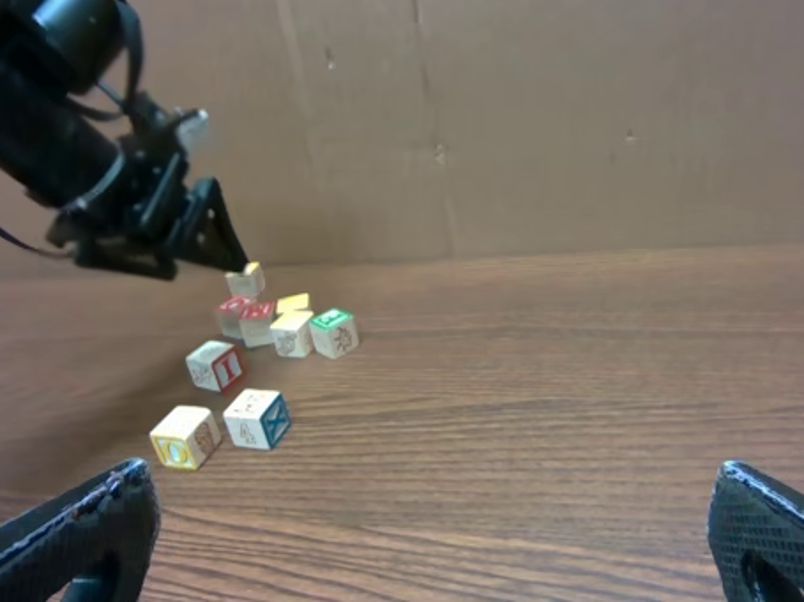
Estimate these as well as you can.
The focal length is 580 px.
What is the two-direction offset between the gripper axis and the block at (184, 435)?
Left by 16.7 centimeters and down by 18.3 centimeters

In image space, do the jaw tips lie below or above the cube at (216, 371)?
Below

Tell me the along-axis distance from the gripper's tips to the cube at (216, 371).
32.5 centimeters

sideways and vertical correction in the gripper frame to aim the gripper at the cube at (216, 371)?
Left by 17.8 centimeters and down by 19.1 centimeters

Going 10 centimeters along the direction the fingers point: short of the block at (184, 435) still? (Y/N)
Y

